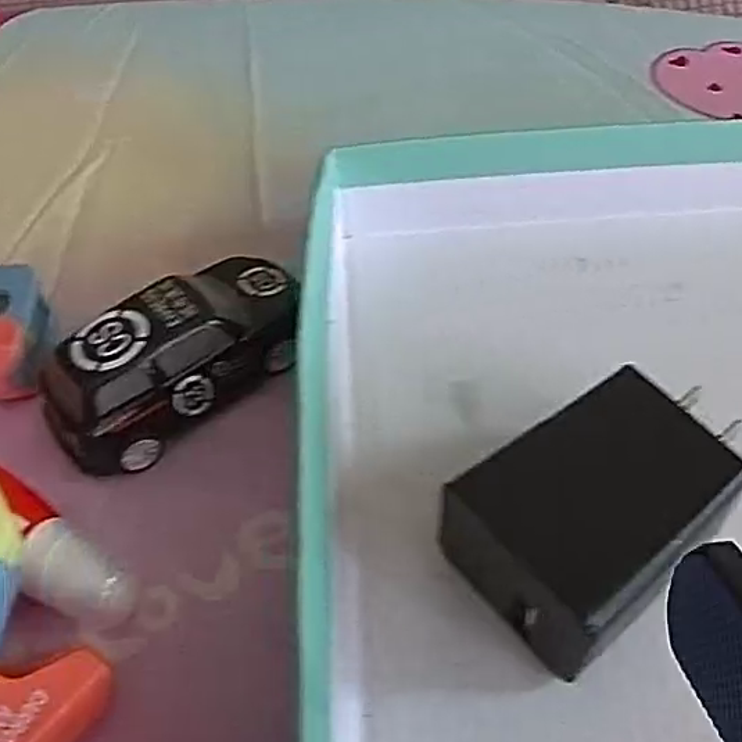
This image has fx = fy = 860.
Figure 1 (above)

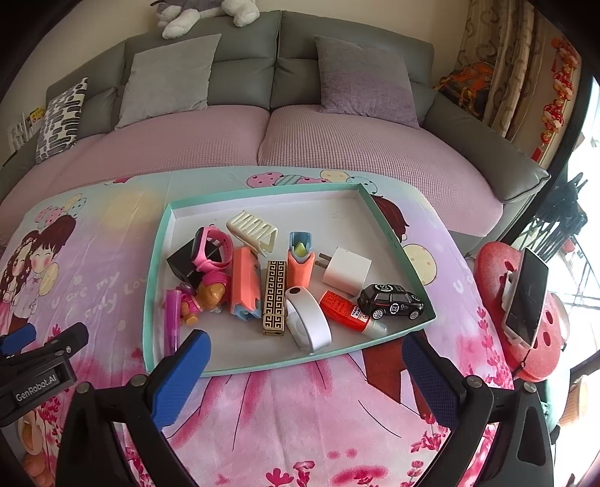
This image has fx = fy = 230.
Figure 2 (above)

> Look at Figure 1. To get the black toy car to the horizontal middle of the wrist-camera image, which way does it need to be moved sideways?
right
